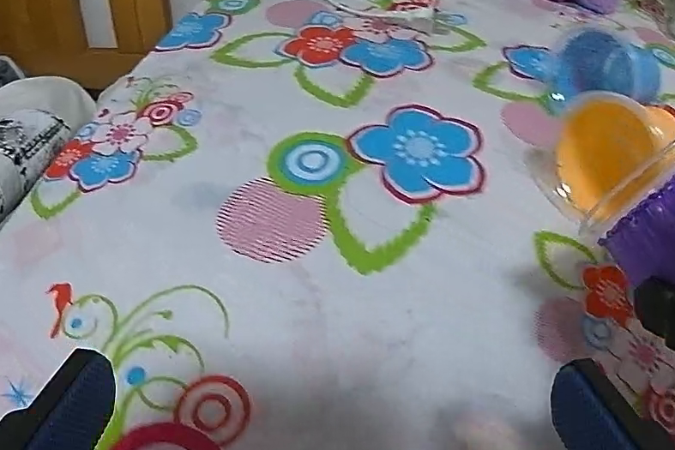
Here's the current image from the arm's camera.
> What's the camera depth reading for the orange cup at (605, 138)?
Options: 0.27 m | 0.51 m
0.27 m
